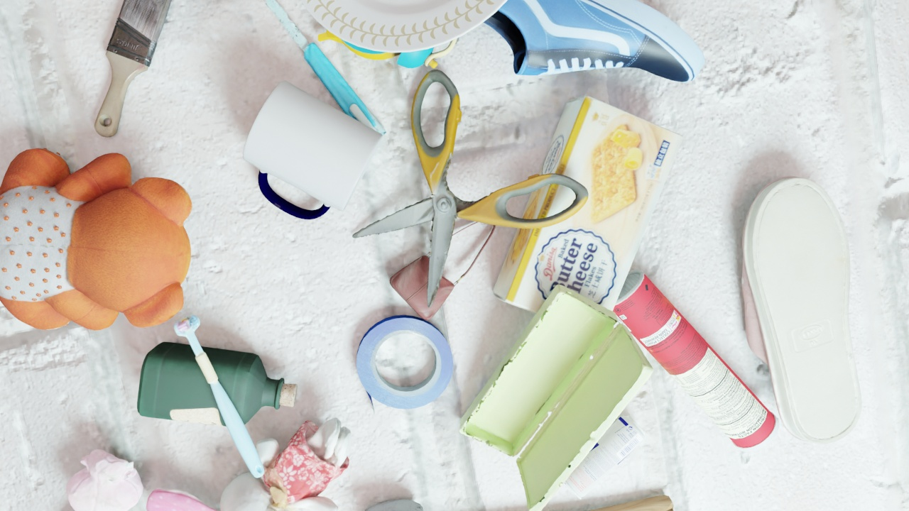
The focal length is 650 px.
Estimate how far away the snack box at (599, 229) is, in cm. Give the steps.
Edge pixels: (615, 107), (534, 311)
Actual size across the line of sight: about 21.2 cm
Size in the image = sqrt((615 - 534)^2 + (311 - 107)^2) = 219 px
Depth = focal length * actual size / size in the image = 650 * 21.2 / 219 = 62.9 cm
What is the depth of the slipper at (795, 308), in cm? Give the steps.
Edge pixels: (790, 178), (810, 441)
Actual size across the line of sight: about 26.9 cm
Size in the image = sqrt((810 - 790)^2 + (441 - 178)^2) = 264 px
Depth = focal length * actual size / size in the image = 650 * 26.9 / 264 = 66.2 cm
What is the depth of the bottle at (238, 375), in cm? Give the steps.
Edge pixels: (140, 376), (295, 394)
Actual size across the line of sight: about 14.4 cm
Size in the image = sqrt((295 - 140)^2 + (394 - 376)^2) = 156 px
Depth = focal length * actual size / size in the image = 650 * 14.4 / 156 = 60.0 cm
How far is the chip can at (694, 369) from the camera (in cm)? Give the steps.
Edge pixels: (622, 287), (763, 440)
Actual size across the line of sight: about 21.1 cm
Size in the image = sqrt((763 - 622)^2 + (440 - 287)^2) = 208 px
Depth = focal length * actual size / size in the image = 650 * 21.1 / 208 = 65.9 cm
